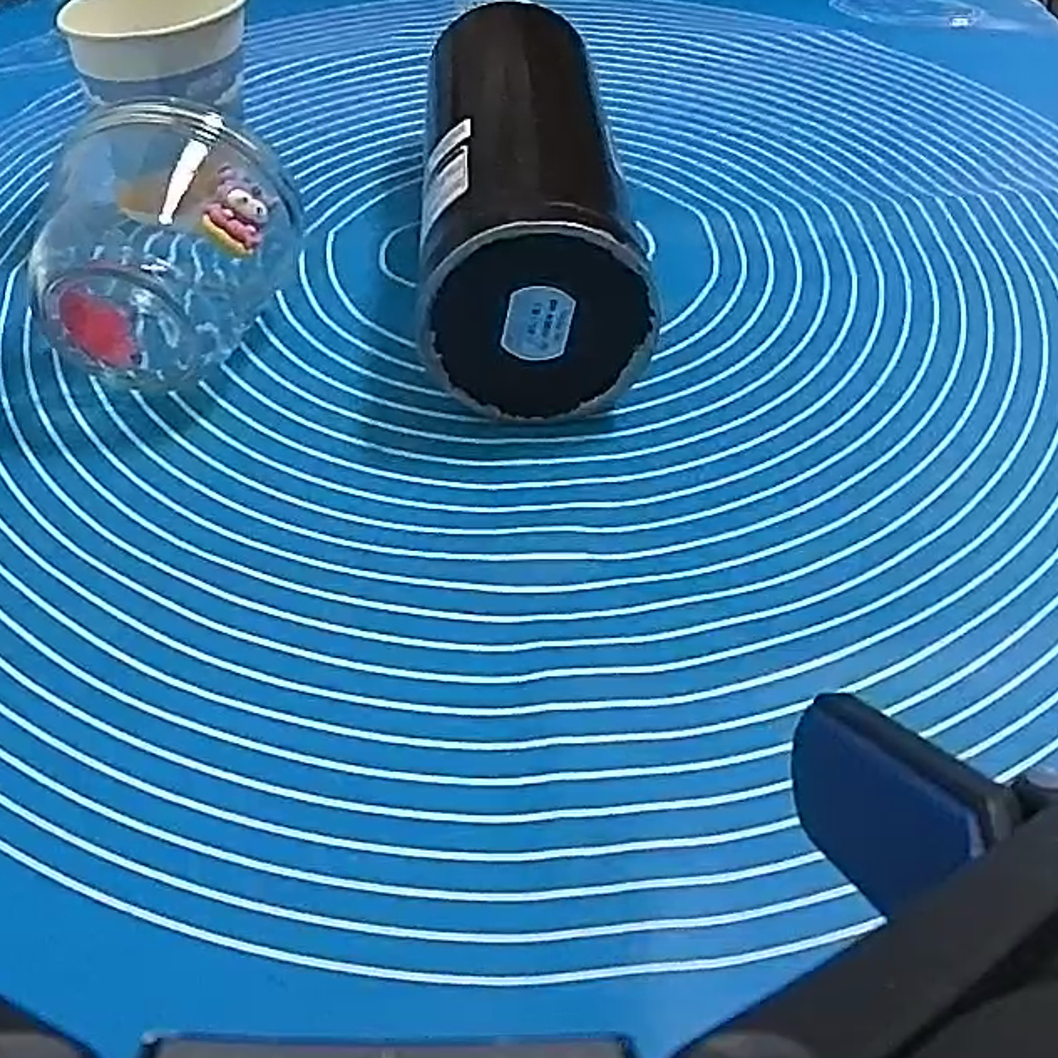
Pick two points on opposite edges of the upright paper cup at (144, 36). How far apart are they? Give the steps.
Physical size: about 6.5 cm
Edge pixels: (60, 36), (241, 38)
Apparent size = sqrt((241 - 60)^2 + (38 - 36)^2) = 181 px
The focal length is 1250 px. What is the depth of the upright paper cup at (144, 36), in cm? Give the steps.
Distance = focal length * physical size / apparent size = 1250 * 6.5 / 181 = 44.9 cm
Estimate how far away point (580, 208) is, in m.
0.340
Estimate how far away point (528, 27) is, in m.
0.451
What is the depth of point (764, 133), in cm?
51.5
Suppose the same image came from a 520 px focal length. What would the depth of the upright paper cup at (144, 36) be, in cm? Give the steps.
Distance = focal length * physical size / apparent size = 520 * 6.5 / 181 = 18.7 cm
